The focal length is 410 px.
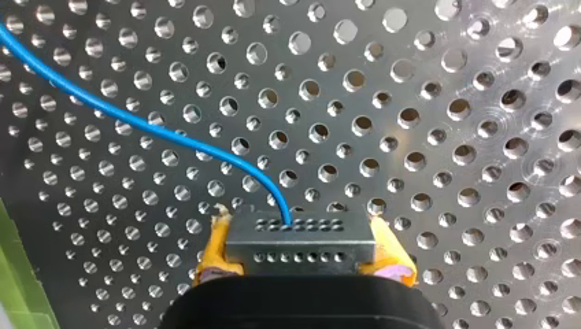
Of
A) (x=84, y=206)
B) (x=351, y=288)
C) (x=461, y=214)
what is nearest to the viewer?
(x=351, y=288)

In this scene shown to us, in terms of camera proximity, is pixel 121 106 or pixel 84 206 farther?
pixel 84 206

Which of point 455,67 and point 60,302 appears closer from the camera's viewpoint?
point 455,67

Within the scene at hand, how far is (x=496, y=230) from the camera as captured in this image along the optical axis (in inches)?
7.40

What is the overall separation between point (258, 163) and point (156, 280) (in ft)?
0.34

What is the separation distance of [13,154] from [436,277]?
24.2 centimetres

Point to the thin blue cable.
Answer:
[137, 124]

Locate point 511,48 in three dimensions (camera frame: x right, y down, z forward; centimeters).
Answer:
(8.5, -4.9, 16.0)

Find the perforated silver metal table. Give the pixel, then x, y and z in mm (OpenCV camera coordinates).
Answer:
[444, 137], at (66, -17, 178)

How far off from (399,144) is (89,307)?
224 millimetres

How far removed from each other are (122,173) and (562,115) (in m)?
0.21

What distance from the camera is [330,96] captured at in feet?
0.60

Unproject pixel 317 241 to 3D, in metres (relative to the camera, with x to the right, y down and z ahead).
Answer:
(0.007, 0.018, 0.111)

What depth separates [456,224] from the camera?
0.628 ft

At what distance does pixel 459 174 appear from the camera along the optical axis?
18.2cm

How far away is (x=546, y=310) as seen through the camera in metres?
0.20

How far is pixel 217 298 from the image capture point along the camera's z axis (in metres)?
0.08

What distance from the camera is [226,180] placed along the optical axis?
211mm

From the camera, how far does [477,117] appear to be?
6.77 inches
